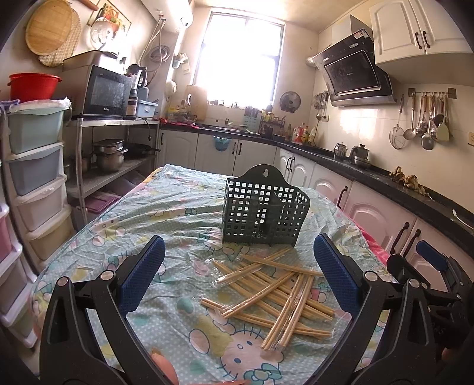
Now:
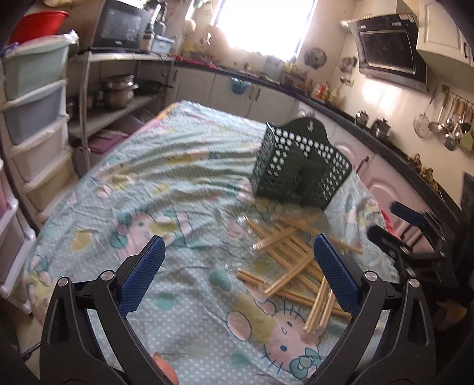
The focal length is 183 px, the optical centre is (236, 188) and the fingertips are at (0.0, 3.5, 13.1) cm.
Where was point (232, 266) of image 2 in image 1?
[196, 295]
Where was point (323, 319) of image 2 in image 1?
[282, 338]
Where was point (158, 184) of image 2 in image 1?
[141, 236]
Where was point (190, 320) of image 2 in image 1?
[158, 334]
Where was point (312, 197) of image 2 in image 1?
[278, 235]
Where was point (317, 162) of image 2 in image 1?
[275, 204]
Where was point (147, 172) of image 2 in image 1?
[133, 227]
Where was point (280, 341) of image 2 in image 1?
[234, 354]
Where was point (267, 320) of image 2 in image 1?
[223, 336]
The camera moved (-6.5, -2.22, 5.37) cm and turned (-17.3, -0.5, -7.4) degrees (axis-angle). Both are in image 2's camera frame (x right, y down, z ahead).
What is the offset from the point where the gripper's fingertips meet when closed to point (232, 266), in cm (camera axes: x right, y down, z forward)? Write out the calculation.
Match in image 1: (196, 295)
Lens distortion: too large to triangulate
Depth by eye ≈ 20.9 cm
Right of the camera ≈ -0.5 cm
Down from the camera ≈ 9.4 cm
From the fingertips = (right, down, depth) − fingertips = (-0.5, 9.4, 20.9) − (0.0, 3.5, 13.1) = (-0.5, 5.9, 7.8) cm
Would the fingertips close on that exact spot? no
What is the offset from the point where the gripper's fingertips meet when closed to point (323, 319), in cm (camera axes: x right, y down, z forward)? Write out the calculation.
Match in image 1: (282, 338)
Lens distortion: too large to triangulate
Depth by eye ≈ 15.7 cm
Right of the camera ≈ 10.2 cm
Down from the camera ≈ 15.5 cm
From the fingertips = (right, down, depth) − fingertips = (10.2, 15.5, 15.7) − (0.0, 3.5, 13.1) = (10.2, 12.0, 2.6) cm
Would the fingertips close on that exact spot? no
